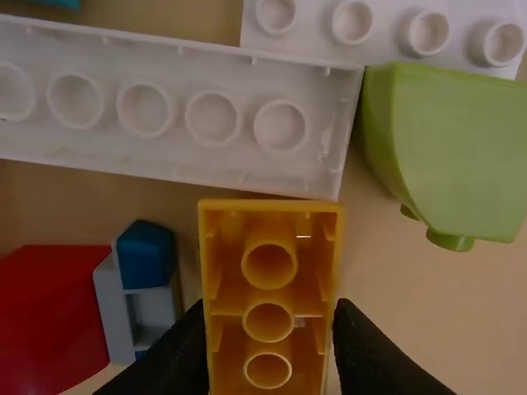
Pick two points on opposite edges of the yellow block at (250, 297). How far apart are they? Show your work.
Actual span ≈ 3.2 cm
Opposite edges: (203, 297), (333, 297)
Apparent span = 333 - 203 = 130 px
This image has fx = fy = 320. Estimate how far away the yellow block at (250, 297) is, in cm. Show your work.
Distance = focal length · actual span / apparent span = 320 · 3.2 / 130 = 7.9 cm
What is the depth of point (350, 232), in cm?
9.9
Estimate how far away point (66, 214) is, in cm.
9.8
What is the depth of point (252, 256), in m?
0.081
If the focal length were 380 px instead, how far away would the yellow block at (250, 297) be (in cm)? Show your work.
Distance = focal length · actual span / apparent span = 380 · 3.2 / 130 = 9.4 cm
